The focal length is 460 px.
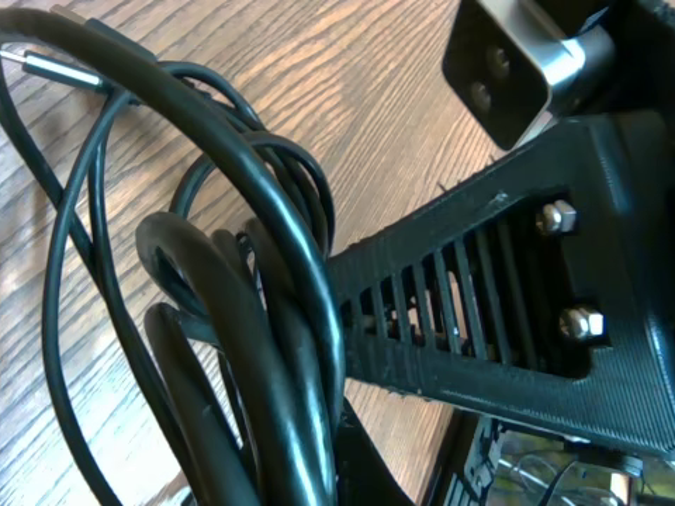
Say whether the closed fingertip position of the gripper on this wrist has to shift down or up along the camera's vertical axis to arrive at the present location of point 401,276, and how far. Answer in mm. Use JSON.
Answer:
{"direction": "up", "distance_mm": 29}

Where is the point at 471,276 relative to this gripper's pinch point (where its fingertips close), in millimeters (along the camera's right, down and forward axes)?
(35, -29, 6)

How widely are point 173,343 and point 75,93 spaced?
0.156 meters

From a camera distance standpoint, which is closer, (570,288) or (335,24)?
(570,288)

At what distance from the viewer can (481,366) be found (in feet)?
0.303

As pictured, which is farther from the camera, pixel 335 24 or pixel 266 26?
pixel 335 24

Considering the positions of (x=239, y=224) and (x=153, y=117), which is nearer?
(x=153, y=117)

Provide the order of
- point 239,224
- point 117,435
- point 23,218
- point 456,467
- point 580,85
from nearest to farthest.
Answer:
point 580,85
point 23,218
point 117,435
point 239,224
point 456,467

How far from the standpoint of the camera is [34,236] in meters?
0.169

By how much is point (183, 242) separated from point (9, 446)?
5.78 inches

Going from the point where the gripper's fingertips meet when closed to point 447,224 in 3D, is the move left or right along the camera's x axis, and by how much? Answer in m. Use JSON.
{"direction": "right", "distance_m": 0.029}

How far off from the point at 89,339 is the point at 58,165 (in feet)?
0.236

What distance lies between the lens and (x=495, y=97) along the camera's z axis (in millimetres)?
144

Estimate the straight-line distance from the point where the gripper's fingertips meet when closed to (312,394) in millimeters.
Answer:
29

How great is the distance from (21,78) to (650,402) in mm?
214

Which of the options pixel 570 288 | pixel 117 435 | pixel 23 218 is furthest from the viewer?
pixel 117 435

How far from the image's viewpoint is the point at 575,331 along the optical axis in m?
0.089

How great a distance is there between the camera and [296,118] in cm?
28.5

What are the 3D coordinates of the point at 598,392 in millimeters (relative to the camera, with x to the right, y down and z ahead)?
(47, 25, 85)

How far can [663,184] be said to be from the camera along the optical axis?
8.9 centimetres

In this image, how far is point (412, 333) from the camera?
99mm

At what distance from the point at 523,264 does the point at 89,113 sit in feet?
0.586

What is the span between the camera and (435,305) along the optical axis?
0.330 ft

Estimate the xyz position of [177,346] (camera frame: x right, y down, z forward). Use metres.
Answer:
(-0.026, 0.015, 0.074)

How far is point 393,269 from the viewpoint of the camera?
0.101 meters

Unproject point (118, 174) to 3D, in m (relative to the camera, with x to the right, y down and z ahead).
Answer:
(-0.096, -0.034, 0.195)

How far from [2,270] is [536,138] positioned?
17.8 cm
